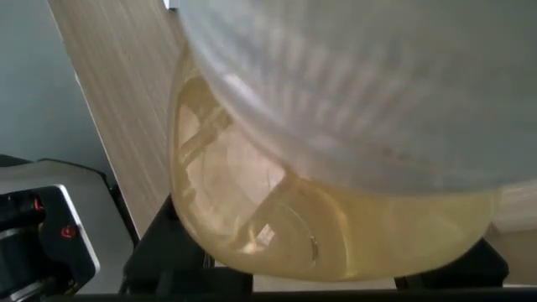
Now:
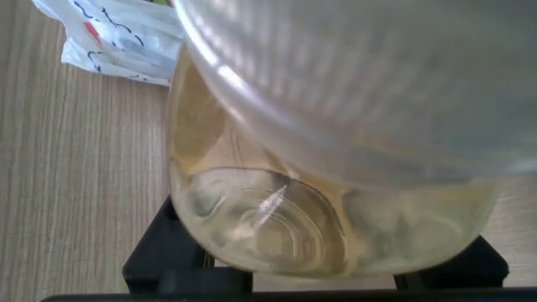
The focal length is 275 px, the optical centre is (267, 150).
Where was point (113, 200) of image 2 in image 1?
[140, 13]
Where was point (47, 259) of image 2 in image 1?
[120, 38]
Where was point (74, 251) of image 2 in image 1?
[131, 35]
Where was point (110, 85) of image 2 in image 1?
out of view
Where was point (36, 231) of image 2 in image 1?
[109, 28]
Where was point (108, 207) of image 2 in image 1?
[139, 17]
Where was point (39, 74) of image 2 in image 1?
out of view
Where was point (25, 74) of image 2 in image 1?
out of view
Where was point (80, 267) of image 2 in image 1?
[136, 41]
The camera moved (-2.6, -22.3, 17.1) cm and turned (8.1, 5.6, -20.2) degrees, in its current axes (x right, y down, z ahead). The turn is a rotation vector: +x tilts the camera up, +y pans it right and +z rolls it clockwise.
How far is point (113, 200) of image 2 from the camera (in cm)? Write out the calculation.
Match in image 1: (140, 13)
Lens distortion: small
Corrected for the turn = (140, 13) rotated by (-8.1, -5.6, 20.2) degrees = (165, 15)
Parallax in y = 15 - 200 = -185 px
Pixels from centre = 15 - 150 = -135 px
Depth = (focal length * move down - pixels from centre * move ahead) / parallax = (275 * (-22.3) - (-135) * 17.1) / (-185) = (-6132.5 - (-2308.5)) / (-185) = -3824 / (-185) = 20.7 cm
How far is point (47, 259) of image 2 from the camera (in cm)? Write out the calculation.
Match in image 1: (120, 38)
Lens distortion: small
Corrected for the turn = (120, 38) rotated by (-8.1, -5.6, 20.2) degrees = (136, 29)
Parallax in y = 29 - 259 = -230 px
Pixels from centre = 29 - 150 = -121 px
Depth = (focal length * move down - pixels from centre * move ahead) / parallax = (275 * (-22.3) - (-121) * 17.1) / (-230) = (-6132.5 - (-2069.1)) / (-230) = -4063.4 / (-230) = 17.7 cm
